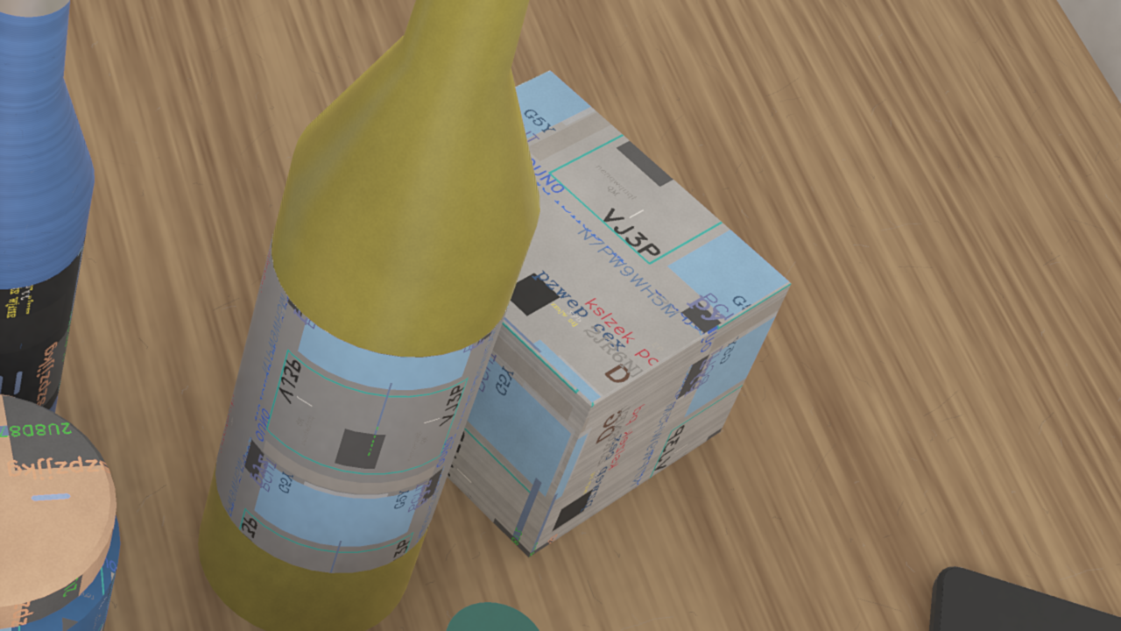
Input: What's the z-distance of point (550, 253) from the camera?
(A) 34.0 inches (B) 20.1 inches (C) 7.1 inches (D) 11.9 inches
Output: A
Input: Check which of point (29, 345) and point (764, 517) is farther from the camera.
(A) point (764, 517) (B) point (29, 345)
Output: A
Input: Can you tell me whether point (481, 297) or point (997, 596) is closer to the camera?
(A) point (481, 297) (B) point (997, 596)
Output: A
